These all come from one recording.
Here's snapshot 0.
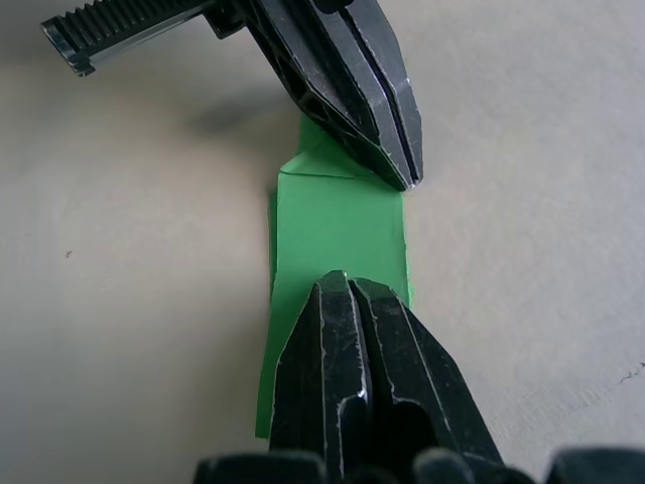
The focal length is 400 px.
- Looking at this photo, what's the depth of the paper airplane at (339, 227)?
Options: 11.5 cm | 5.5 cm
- 11.5 cm
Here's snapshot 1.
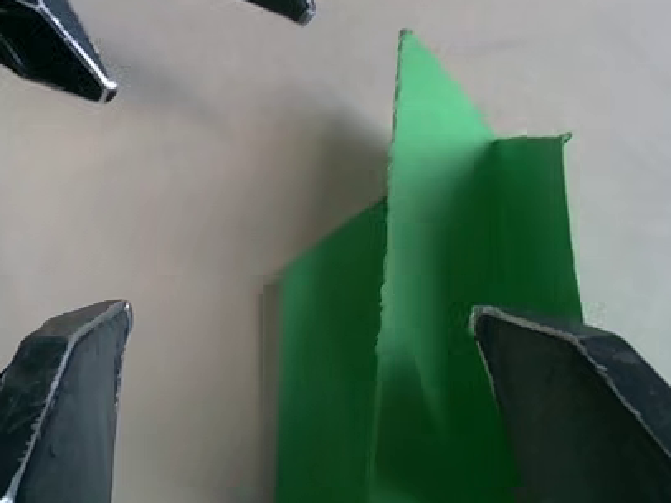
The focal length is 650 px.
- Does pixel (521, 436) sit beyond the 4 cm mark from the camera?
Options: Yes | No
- Yes
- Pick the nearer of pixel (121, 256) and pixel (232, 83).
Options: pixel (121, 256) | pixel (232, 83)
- pixel (121, 256)
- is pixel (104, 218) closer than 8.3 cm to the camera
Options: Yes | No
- No
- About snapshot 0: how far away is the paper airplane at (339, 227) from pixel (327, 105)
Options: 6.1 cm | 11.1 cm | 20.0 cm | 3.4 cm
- 3.4 cm
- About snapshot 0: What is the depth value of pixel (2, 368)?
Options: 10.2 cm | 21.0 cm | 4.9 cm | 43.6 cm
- 10.2 cm
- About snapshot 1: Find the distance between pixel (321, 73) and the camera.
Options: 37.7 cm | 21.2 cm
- 21.2 cm
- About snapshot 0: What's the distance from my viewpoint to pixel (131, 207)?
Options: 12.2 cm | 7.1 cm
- 12.2 cm
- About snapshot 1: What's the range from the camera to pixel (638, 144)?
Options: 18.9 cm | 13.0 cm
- 18.9 cm
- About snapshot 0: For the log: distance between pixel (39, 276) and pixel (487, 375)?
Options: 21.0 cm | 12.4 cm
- 12.4 cm
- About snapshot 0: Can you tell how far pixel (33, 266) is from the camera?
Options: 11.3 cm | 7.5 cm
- 11.3 cm
